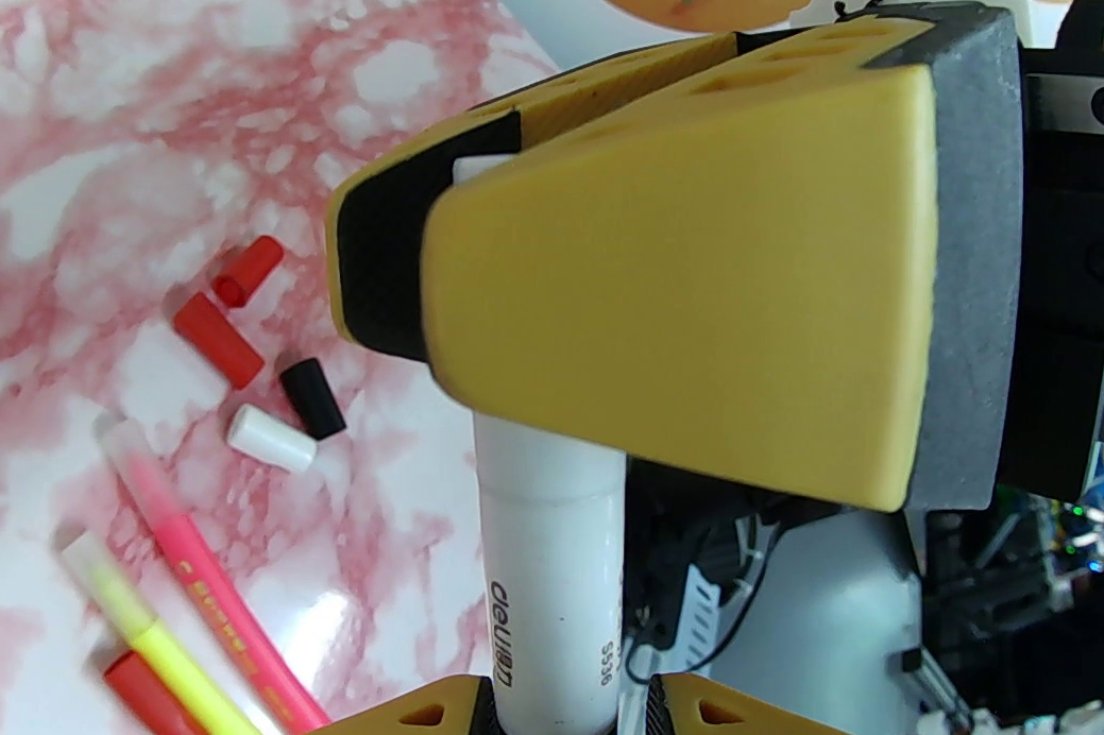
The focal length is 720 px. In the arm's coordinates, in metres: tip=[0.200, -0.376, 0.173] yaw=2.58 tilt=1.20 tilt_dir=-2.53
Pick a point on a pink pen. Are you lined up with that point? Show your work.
Pink pen: at (170, 522)
Going straight down, the gripper lands at: (186, 686)
Gap right in the picture ≈ -0.012 m
Gap up in the picture ≈ 0.053 m
Picture right, in the arm's axes = (cos(yaw), sin(yaw)) = (cos(2.58), sin(2.58)) = (-0.846, 0.533)
Picture up, in the arm's axes = (-sin(yaw), cos(yaw)) = (-0.533, -0.846)
Move = gap right · picture right + gap up · picture up = -0.012 · (-0.846, 0.533) + 0.053 · (-0.533, -0.846) = (-0.018, -0.051) m
Target = tip + move = (0.200, -0.376) + (-0.018, -0.051) = (0.182, -0.427) m
Distance to move = √((-0.018)² + (-0.051)²) = 0.054 m
Lined up (within 0.02 m)? 0.054 ≥ 0.02, so no
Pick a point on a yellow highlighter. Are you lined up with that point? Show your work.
Yellow highlighter: at (85, 556)
Going straight down, the gripper lands at: (186, 686)
Gap right in the picture ≈ -0.038 m
Gap up in the picture ≈ 0.033 m
Picture right, in the arm's axes = (cos(yaw), sin(yaw)) = (cos(2.58), sin(2.58)) = (-0.846, 0.533)
Picture up, in the arm's axes = (-sin(yaw), cos(yaw)) = (-0.533, -0.846)
Move = gap right · picture right + gap up · picture up = -0.038 · (-0.846, 0.533) + 0.033 · (-0.533, -0.846) = (0.015, -0.048) m
Target = tip + move = (0.200, -0.376) + (0.015, -0.048) = (0.215, -0.424) m
Distance to move = √(0.015² + (-0.048)²) = 0.050 m
Lined up (within 0.02 m)? 0.050 ≥ 0.02, so no
